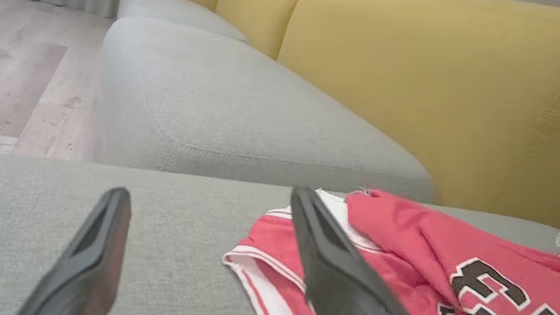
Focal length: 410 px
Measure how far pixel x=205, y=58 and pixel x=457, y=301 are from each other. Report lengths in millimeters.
I'd say 801 millimeters.
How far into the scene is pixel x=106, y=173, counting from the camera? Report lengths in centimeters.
Its depth is about 34.4 centimeters.
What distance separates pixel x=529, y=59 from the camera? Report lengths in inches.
Its depth is about 29.9 inches.
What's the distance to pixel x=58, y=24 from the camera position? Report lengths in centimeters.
Roughly 243.9 centimeters from the viewpoint.
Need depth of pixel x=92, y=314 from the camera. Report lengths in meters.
0.070 meters.
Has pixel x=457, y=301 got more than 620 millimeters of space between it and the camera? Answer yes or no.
no
